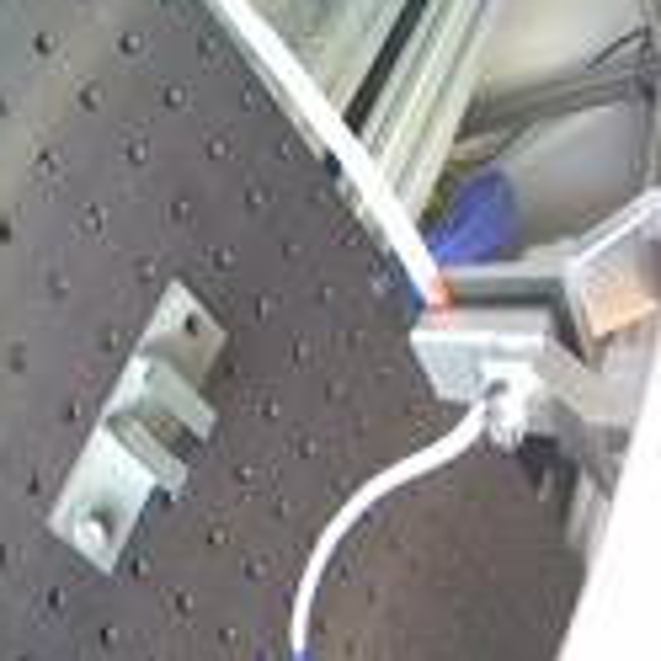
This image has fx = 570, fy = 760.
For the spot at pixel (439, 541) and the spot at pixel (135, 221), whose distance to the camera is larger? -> the spot at pixel (439, 541)
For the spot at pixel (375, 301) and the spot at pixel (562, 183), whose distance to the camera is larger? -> the spot at pixel (562, 183)
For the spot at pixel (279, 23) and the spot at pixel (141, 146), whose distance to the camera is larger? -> the spot at pixel (279, 23)
